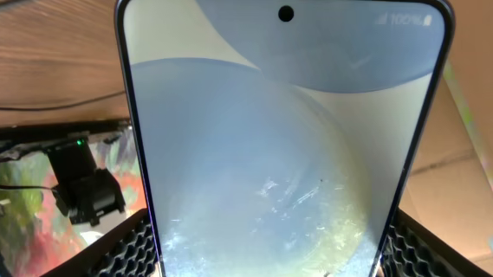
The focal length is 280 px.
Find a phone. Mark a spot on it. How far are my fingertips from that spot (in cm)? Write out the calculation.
Where the fingertips would meet: at (258, 224), depth ≈ 9.5 cm
Phone: at (282, 75), depth ≈ 6.6 cm
Forward = object depth - fingertip depth = 6.6 - 9.5 = -2.9 cm
Right of the fingertips ≈ 0.6 cm
Down from the fingertips ≈ -4.5 cm
Total distance = √(forward² + right² + down²) = √((-2.9)² + 0.6² + (-4.5)²) = 5.4 cm
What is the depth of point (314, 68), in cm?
6.5
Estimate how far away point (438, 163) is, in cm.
83.5
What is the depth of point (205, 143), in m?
0.074
